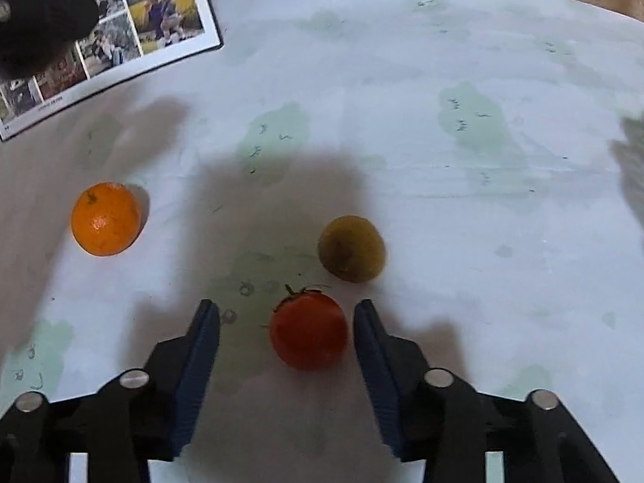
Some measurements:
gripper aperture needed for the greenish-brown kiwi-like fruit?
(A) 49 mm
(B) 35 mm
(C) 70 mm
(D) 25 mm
(D) 25 mm

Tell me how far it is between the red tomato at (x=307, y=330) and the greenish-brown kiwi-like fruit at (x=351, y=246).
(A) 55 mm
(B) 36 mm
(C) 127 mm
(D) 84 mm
(B) 36 mm

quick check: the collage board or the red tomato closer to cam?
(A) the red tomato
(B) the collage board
(A) the red tomato

